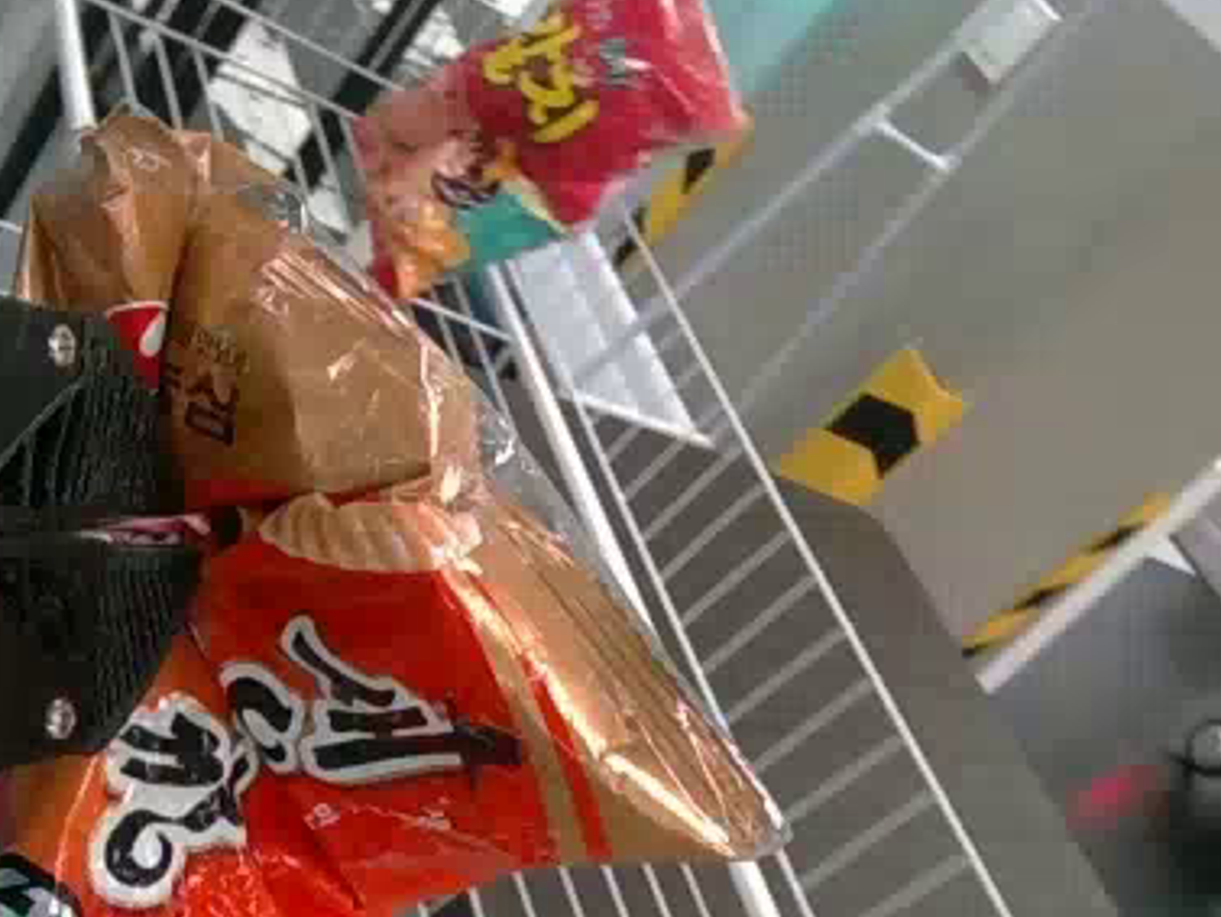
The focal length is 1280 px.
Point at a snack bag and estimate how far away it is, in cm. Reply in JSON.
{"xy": [493, 157], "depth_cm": 66.3}
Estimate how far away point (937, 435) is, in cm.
184.0
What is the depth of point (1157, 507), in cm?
223.7
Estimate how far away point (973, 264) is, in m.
1.734
